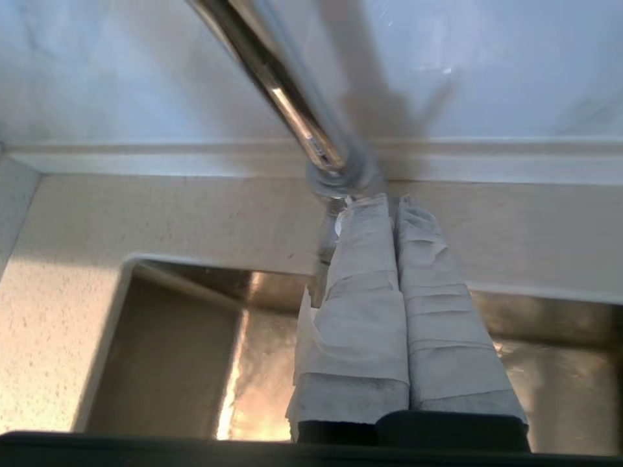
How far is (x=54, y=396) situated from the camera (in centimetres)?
41.0

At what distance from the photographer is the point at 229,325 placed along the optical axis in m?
0.589

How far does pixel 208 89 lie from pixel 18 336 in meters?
0.342

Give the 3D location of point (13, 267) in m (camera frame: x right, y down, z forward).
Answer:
(-0.322, 0.037, 0.484)

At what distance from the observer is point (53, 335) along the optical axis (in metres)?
0.433

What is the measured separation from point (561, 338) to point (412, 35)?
1.261 ft

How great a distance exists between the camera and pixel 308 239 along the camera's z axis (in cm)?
36.5

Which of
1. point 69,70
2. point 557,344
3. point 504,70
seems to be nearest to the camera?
point 504,70

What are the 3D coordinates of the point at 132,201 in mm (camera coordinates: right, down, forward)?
(-183, -33, 451)

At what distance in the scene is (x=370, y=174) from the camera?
251 mm

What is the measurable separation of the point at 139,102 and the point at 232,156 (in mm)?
83

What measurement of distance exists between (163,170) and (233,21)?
1.009 ft

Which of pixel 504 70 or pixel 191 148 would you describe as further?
pixel 191 148

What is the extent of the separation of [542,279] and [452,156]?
111 millimetres

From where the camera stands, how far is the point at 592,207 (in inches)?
11.34

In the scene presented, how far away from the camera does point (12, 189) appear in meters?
0.493

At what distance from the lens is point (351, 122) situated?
0.978 ft

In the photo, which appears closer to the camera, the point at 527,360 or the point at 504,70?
the point at 504,70

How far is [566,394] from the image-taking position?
1.455ft

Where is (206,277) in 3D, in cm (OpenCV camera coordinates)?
(-11.0, 4.6, 45.5)

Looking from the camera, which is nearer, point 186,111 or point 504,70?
point 504,70

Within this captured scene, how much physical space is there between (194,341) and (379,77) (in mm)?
406

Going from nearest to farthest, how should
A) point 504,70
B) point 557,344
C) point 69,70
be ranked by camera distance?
1. point 504,70
2. point 69,70
3. point 557,344
